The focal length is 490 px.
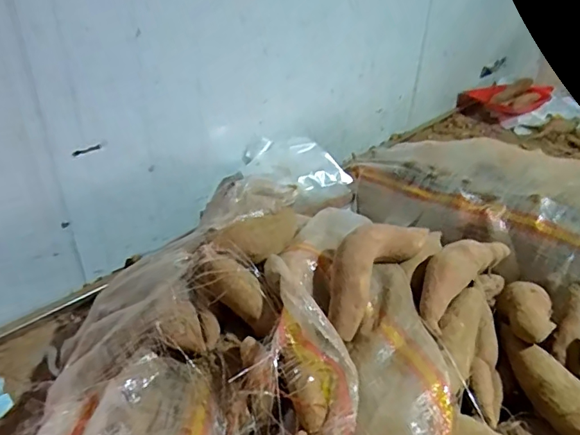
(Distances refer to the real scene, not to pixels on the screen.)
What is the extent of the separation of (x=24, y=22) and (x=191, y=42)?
260mm

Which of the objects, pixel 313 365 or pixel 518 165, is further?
pixel 518 165

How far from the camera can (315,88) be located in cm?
101.3

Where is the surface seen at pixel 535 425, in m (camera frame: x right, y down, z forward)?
(0.252, 0.214, 0.503)

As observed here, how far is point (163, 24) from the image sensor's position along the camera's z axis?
2.248 feet

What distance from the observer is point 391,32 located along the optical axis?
1077 millimetres

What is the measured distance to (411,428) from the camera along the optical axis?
1.383 ft

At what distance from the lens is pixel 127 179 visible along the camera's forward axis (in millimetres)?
749

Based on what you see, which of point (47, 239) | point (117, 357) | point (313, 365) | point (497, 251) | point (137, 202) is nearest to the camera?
point (313, 365)

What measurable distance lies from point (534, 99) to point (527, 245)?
94.3 centimetres

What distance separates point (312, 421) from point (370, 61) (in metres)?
0.84

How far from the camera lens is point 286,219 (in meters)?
0.65

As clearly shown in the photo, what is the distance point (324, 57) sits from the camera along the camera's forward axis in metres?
0.99

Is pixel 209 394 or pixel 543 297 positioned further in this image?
pixel 543 297

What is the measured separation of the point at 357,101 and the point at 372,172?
33.2cm

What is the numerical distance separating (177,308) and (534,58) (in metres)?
1.58

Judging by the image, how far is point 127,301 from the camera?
57.4cm

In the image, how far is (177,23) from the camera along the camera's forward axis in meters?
0.70

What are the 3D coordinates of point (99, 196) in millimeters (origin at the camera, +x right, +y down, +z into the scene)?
(-286, -31, 736)

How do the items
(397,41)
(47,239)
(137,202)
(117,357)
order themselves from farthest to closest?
1. (397,41)
2. (137,202)
3. (47,239)
4. (117,357)

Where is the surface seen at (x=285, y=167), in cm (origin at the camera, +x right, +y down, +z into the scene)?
(-0.8, -8.6, 84.3)

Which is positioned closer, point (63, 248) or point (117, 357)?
point (117, 357)

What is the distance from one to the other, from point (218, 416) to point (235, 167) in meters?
0.48
